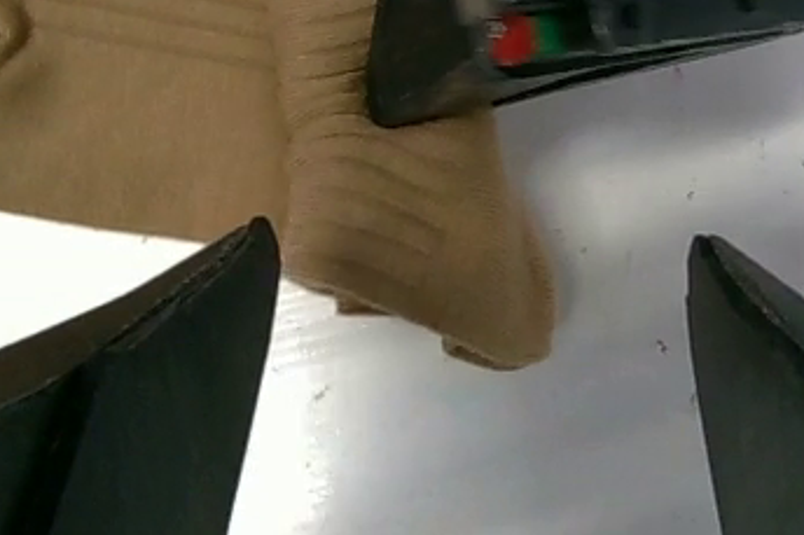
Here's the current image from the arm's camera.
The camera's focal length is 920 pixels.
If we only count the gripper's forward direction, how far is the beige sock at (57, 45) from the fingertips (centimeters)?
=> 6
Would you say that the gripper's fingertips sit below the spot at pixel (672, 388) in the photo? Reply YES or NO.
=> NO
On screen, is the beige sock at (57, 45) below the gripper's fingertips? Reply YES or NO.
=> NO
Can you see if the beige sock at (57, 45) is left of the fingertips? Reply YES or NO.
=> YES
